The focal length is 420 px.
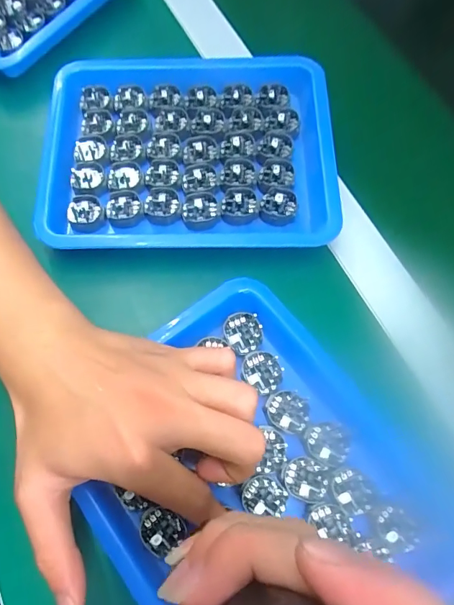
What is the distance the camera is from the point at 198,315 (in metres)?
0.275

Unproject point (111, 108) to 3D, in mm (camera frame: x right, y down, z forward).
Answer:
(-100, -162, 356)

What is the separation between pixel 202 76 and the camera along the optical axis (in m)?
0.362

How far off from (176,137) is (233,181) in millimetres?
62

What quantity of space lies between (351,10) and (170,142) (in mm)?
1495

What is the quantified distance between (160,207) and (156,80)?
4.77 inches

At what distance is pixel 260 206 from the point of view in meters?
0.328

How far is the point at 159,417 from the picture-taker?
0.189 meters

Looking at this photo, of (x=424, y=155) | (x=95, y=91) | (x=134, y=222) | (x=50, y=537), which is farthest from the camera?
(x=424, y=155)

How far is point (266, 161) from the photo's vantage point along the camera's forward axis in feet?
1.127

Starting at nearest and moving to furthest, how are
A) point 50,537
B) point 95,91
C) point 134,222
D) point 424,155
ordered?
1. point 50,537
2. point 134,222
3. point 95,91
4. point 424,155

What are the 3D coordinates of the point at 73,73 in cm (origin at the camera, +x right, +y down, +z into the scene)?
(-13.1, -19.0, 35.2)

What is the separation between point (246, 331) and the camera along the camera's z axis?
28.6 centimetres

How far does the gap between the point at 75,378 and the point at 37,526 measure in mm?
73

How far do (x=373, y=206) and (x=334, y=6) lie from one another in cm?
76.0

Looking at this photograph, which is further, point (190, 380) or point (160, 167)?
point (160, 167)

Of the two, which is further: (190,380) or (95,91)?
(95,91)

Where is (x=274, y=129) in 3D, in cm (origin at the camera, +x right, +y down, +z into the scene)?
(3.5, -13.8, 35.5)

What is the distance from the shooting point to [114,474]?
184 millimetres

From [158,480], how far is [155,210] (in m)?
0.203

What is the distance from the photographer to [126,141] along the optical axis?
34.2 cm

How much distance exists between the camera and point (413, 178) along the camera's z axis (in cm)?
174.0

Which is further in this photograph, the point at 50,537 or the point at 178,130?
the point at 178,130
